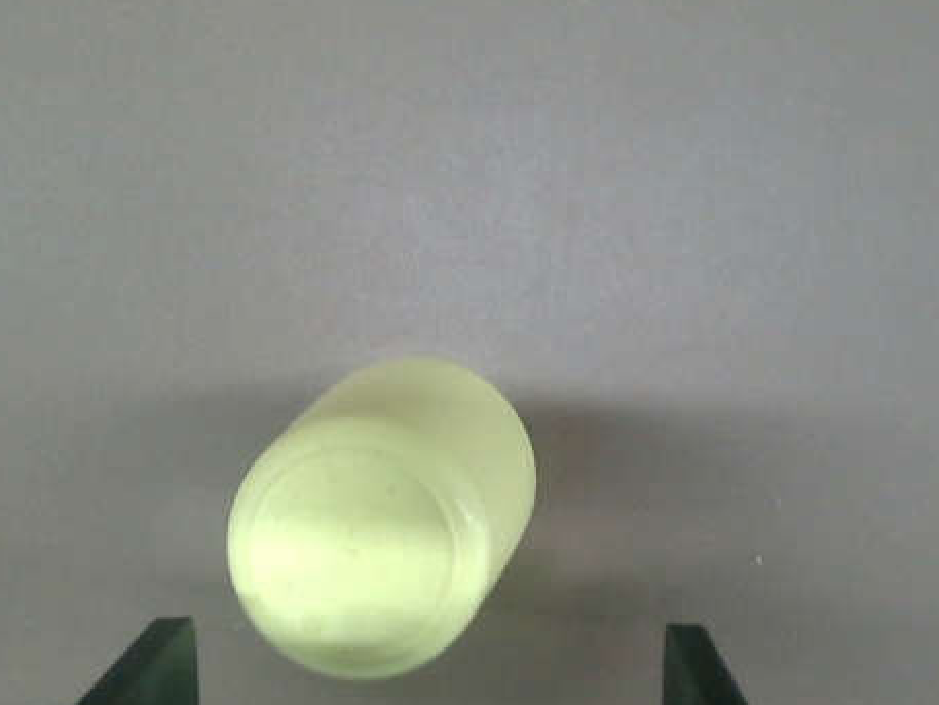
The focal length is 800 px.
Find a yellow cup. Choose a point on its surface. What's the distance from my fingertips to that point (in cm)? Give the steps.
Where the fingertips would meet: at (437, 644), depth ≈ 16.4 cm
Yellow cup: at (377, 521), depth ≈ 16.2 cm
Ahead = object depth − fingertip depth = 16.2 − 16.4 = -0.2 cm
Right of the fingertips ≈ -1.2 cm
Down from the fingertips ≈ -2.6 cm
Distance = √(ahead² + right² + down²) = √((-0.2)² + (-1.2)² + (-2.6)²) = 2.9 cm
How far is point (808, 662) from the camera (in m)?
0.24
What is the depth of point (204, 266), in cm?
24.5
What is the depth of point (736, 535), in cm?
24.0
